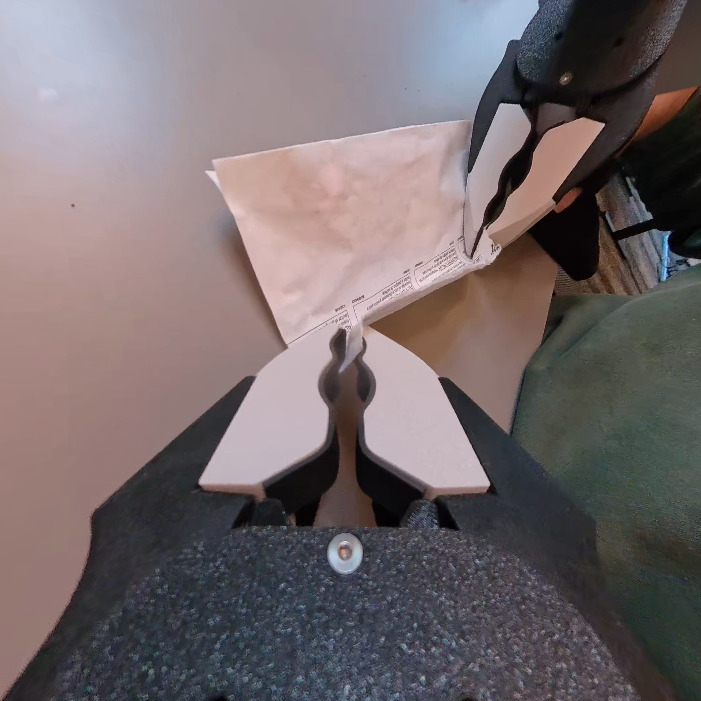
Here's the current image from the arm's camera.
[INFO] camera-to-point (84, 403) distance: 9.8 centimeters
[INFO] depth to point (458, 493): 6.3 centimeters
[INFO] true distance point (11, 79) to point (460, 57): 31.0 centimeters
